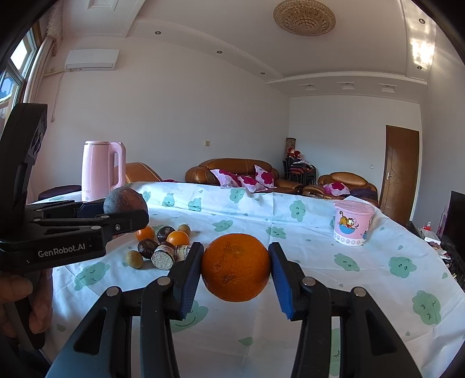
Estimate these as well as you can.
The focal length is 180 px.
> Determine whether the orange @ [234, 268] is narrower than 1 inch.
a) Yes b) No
b)
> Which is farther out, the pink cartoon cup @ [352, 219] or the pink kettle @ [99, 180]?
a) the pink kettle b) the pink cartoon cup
a)
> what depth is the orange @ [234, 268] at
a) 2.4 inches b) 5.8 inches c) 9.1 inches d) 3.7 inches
d)
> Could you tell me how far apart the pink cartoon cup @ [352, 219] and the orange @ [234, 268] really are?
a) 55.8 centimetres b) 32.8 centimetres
b)
